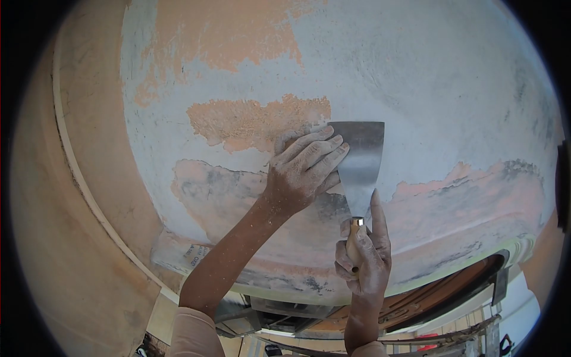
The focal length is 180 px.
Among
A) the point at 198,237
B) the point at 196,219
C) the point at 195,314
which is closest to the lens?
the point at 195,314

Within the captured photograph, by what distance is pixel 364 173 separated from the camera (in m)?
0.21

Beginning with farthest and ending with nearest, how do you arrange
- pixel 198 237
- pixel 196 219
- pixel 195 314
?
1. pixel 198 237
2. pixel 196 219
3. pixel 195 314

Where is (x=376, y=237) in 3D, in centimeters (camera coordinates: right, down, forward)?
(10.9, 6.4, 20.6)

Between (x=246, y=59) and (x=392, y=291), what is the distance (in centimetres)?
49.2

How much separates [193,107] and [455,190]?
1.561 ft

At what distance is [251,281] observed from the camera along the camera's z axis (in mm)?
387

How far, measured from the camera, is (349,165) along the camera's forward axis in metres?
0.21

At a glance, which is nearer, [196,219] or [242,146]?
[242,146]

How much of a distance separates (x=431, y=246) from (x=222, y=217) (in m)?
0.50

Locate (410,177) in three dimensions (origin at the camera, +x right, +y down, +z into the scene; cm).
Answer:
(19.1, -1.4, 24.8)

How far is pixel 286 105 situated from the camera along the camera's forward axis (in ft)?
0.69

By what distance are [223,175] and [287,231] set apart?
0.545 ft

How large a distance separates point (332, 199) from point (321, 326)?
187.0 centimetres

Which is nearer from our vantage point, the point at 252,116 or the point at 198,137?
the point at 252,116

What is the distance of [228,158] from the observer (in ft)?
0.89

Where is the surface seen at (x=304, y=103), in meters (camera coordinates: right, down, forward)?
(0.017, -0.101, 0.207)

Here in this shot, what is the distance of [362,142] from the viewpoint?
0.685ft

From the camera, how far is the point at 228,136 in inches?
9.72

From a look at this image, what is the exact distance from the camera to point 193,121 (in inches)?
9.23

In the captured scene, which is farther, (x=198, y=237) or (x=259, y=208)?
(x=198, y=237)

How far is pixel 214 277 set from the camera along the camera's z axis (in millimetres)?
236

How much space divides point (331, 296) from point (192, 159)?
420mm
